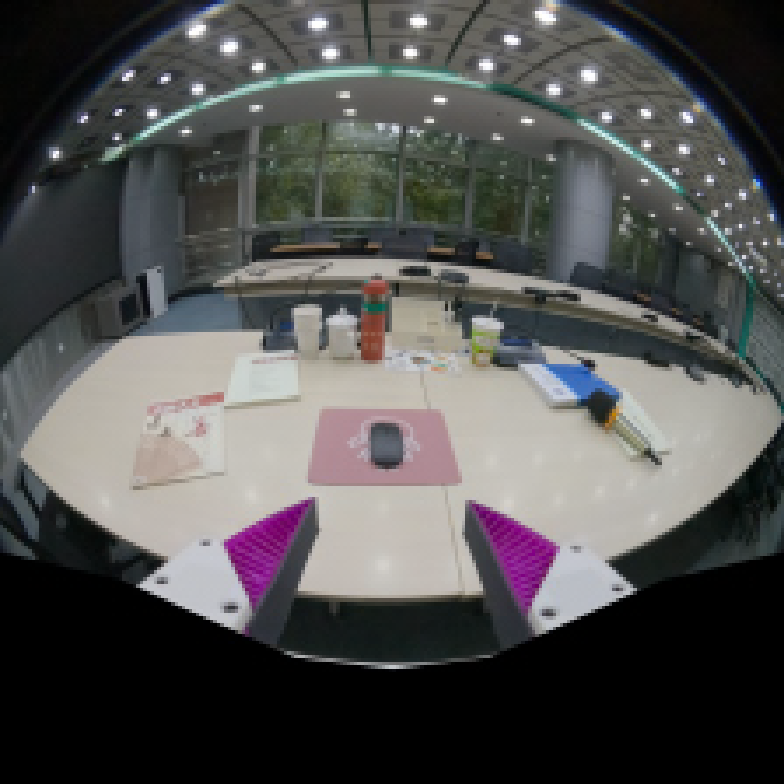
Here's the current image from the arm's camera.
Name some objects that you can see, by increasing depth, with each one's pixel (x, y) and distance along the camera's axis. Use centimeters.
1. red and white booklet: [183, 439], 51.3 cm
2. black computer mouse: [386, 439], 55.4 cm
3. pink mouse pad: [341, 435], 58.0 cm
4. white notebook: [253, 376], 73.0 cm
5. red bottle: [376, 292], 76.0 cm
6. blue book: [558, 383], 77.0 cm
7. white cup: [306, 320], 77.5 cm
8. white cup: [341, 330], 79.4 cm
9. green and white cup: [484, 330], 80.1 cm
10. beige box: [418, 323], 95.2 cm

